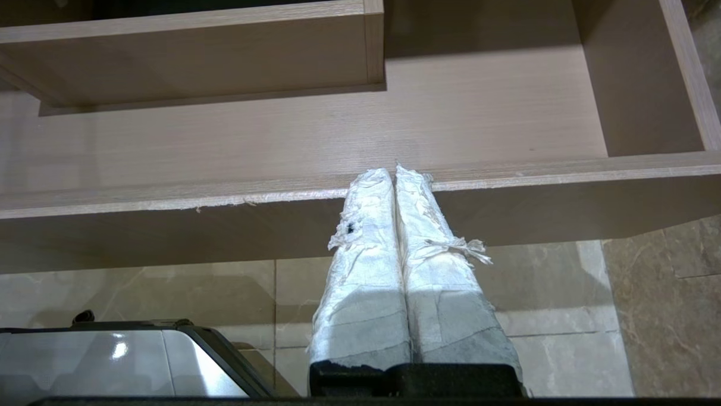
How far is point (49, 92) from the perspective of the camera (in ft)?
1.444

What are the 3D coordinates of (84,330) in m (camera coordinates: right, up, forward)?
(-0.309, -0.142, 0.419)

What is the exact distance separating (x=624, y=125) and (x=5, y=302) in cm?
99.1

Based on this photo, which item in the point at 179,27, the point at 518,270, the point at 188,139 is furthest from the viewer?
the point at 518,270

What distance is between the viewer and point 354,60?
417mm

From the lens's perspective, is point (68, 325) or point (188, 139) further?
point (68, 325)

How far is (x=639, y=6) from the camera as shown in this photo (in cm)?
36.3

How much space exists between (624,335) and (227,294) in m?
0.657

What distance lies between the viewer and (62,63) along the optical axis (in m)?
0.394

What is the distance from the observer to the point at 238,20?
0.358 m

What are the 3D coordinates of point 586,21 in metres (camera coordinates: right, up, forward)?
(0.268, 0.216, 0.448)

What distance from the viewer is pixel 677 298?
48.8cm

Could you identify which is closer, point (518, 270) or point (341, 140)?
point (341, 140)

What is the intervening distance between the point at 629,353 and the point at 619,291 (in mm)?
96

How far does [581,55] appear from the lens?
1.490 ft

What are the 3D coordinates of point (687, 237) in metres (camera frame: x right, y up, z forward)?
(0.407, -0.043, 0.467)

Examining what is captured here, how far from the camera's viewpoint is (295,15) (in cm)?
35.7

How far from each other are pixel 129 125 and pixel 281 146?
19.5cm

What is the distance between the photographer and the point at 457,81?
0.457 m

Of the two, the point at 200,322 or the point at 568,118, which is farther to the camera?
the point at 200,322

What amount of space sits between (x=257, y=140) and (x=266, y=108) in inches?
1.67

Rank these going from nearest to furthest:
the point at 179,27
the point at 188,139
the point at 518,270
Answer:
the point at 179,27, the point at 188,139, the point at 518,270

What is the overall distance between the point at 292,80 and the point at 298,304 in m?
0.376
